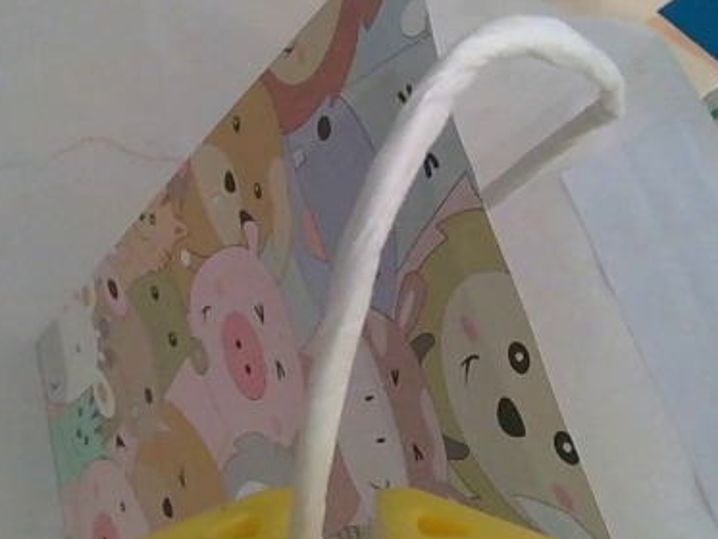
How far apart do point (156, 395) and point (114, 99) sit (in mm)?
244

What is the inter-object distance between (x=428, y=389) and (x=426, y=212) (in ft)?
0.115

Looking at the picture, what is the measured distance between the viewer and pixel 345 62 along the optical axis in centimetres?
16.8

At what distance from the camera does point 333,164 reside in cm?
17.1

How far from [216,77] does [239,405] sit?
33.5 centimetres

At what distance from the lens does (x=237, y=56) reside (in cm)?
51.6

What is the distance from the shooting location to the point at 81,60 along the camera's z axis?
1.402ft

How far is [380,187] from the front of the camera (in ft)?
0.255

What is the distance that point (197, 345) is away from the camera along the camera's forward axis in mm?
226

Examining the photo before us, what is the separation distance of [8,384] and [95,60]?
0.667 ft

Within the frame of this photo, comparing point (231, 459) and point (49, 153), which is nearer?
point (231, 459)

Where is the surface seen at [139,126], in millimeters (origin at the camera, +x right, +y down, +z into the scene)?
(-129, -84, 436)

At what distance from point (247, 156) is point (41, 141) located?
0.763 ft

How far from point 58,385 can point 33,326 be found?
0.136 ft

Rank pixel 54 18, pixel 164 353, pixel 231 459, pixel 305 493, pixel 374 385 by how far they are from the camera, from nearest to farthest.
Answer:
pixel 305 493 → pixel 374 385 → pixel 231 459 → pixel 164 353 → pixel 54 18

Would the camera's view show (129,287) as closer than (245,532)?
No

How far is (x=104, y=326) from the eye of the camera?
282 mm

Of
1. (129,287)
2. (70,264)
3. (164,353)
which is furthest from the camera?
(70,264)

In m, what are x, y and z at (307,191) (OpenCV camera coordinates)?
(-0.012, -0.019, 0.180)

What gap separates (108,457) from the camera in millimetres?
277

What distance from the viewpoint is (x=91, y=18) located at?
0.446 m

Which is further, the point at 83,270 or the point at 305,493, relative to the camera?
the point at 83,270

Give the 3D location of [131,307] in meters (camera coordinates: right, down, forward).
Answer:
(-0.080, 0.013, 0.263)
